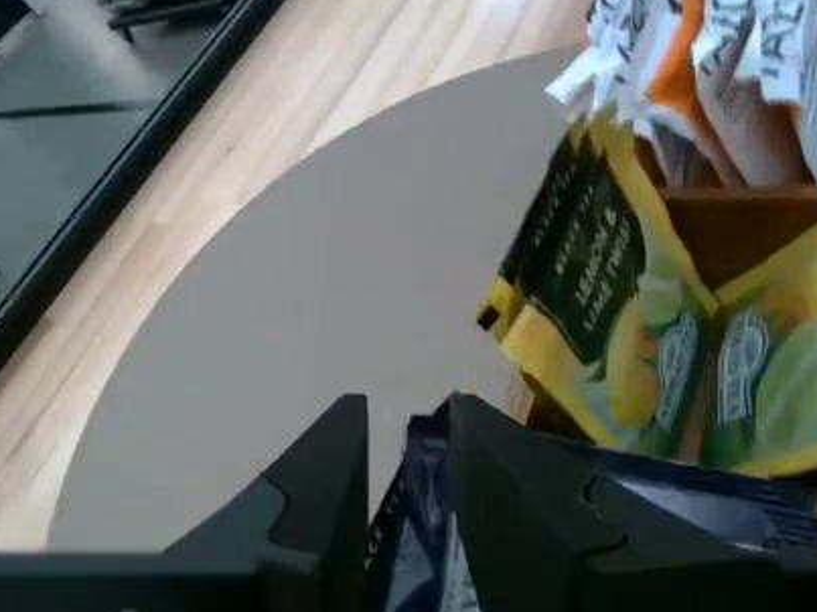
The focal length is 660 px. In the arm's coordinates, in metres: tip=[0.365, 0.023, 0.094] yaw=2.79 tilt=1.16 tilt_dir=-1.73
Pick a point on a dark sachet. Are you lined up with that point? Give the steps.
Dark sachet: at (420, 521)
Going straight down, the gripper lands at: (437, 465)
Error right in the picture: about -0.005 m
Error up in the picture: about -0.009 m
Picture right, in the arm's axes = (cos(yaw), sin(yaw)) = (cos(2.79), sin(2.79)) = (-0.939, 0.344)
Picture up, in the arm's axes = (-sin(yaw), cos(yaw)) = (-0.344, -0.939)
Move = error right * picture right + error up * picture up = -0.005 * (-0.939, 0.344) + (-0.009) * (-0.344, -0.939) = (0.008, 0.007) m
Goal = tip + move = (0.365, 0.023) + (0.008, 0.007) = (0.373, 0.030) m
Distance to move = sqrt(0.008^2 + 0.007^2) = 0.011 m
Lined up (within 0.02 m)? 0.011 < 0.02, so yes
